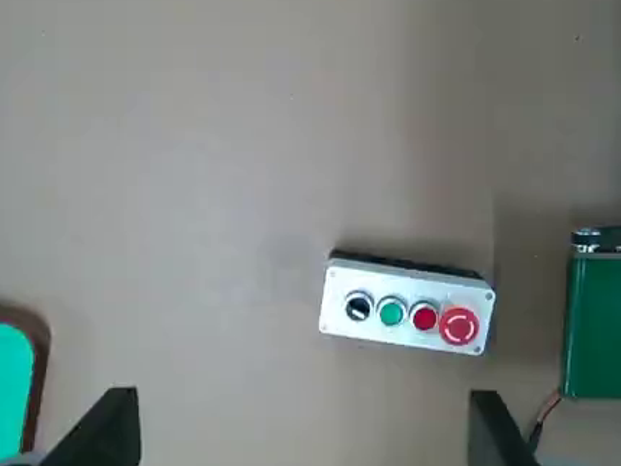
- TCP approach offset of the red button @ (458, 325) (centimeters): 38.0
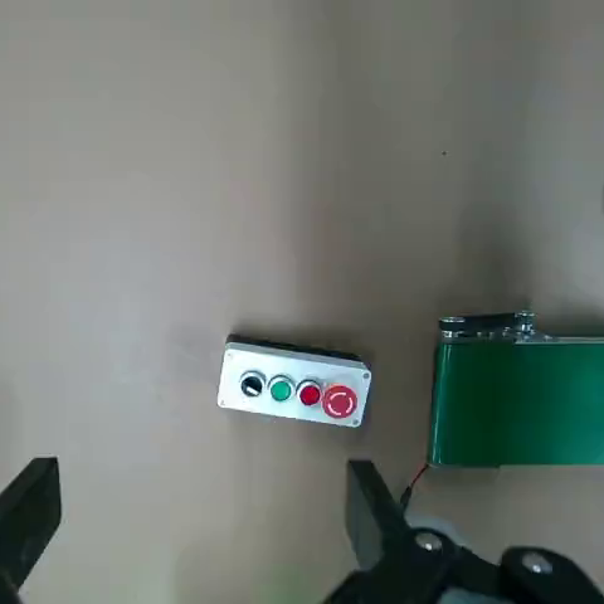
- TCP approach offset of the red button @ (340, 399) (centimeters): 37.9
